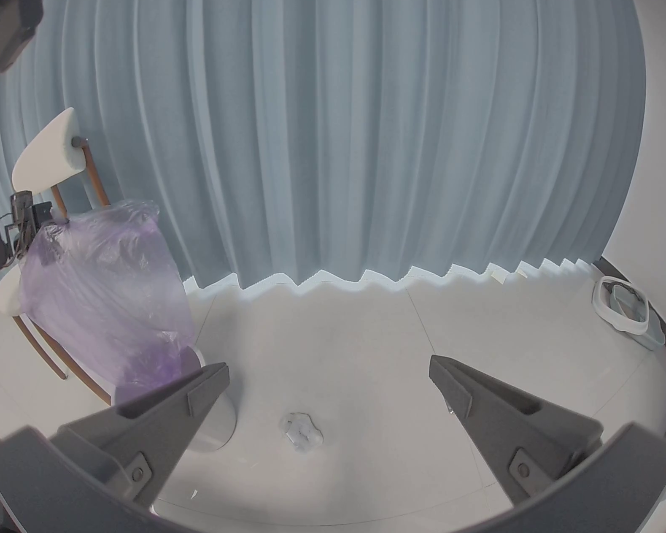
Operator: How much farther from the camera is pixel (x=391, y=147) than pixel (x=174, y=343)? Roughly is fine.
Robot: About 262 mm.
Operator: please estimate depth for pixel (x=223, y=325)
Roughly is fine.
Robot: About 728 mm.
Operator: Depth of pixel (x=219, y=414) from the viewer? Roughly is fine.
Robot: About 399 mm.
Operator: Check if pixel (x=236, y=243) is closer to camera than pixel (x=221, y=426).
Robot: No.
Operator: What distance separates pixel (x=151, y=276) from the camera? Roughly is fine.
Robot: About 296 mm.
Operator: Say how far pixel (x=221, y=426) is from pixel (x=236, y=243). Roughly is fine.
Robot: About 553 mm.
